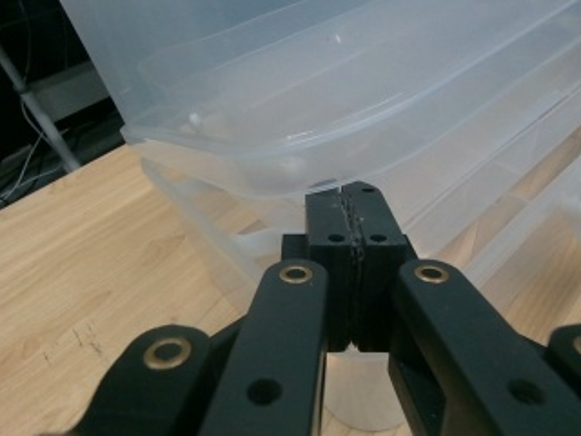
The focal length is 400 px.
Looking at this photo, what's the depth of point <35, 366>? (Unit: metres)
0.255m

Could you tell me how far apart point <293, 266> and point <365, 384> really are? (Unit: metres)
0.154m

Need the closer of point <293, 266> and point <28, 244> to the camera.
point <293, 266>

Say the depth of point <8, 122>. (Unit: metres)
1.735m

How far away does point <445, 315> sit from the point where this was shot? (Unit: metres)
0.064m

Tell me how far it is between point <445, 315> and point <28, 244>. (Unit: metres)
0.377m

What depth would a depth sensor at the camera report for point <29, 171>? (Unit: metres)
1.706m

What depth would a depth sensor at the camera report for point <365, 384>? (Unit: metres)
0.207m

